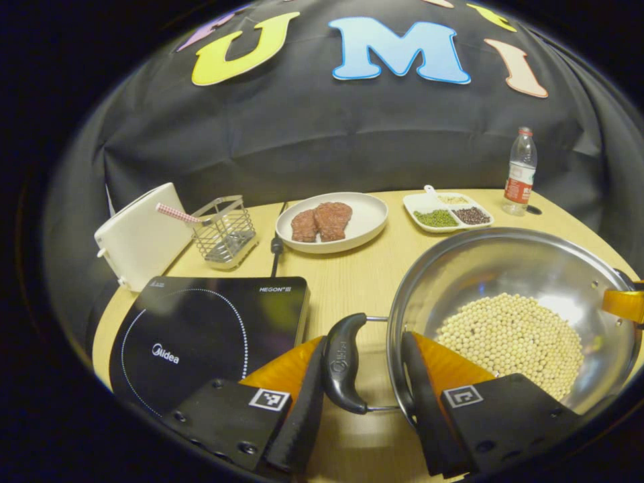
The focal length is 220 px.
In the real scene, the dark loop handle at x=341, y=362 and the spot at pixel x=210, y=269 are separated by 35.0 centimetres, point to point.
The range from the camera to the pot at x=510, y=282 is 17.0 centimetres.
From where the picture was taken, the induction cooktop at x=201, y=329 is about 16.9 centimetres away.
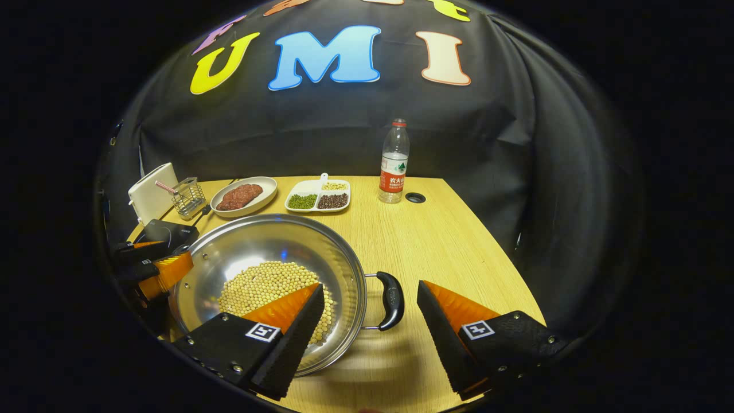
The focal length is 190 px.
In the real scene, the spot at pixel x=420, y=193 and the worktop at x=436, y=241 are separated by 20.8 centimetres, point to point.
The range from the camera to the worktop at x=436, y=241 is 33.2 centimetres.
From where the picture was taken, the spot at pixel x=483, y=170 is about 54.3 centimetres away.
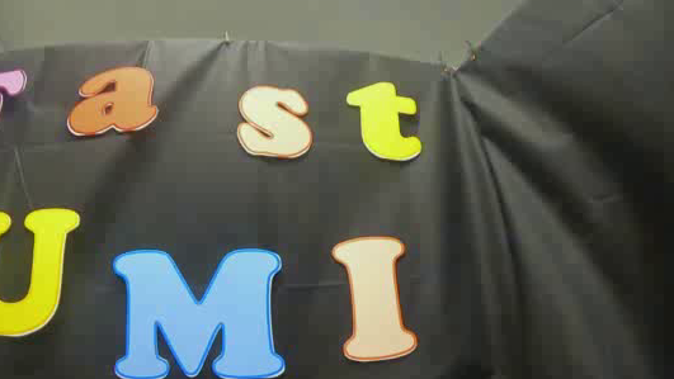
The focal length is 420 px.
In the real scene, the spot at pixel x=45, y=350 and the spot at pixel x=397, y=263 are separated by 79.7 centimetres, point to point.
The range from the camera to the spot at pixel x=292, y=27 is 238.4 centimetres.
From where the picture was taken, the spot at pixel x=45, y=350 is about 61.0 centimetres away.
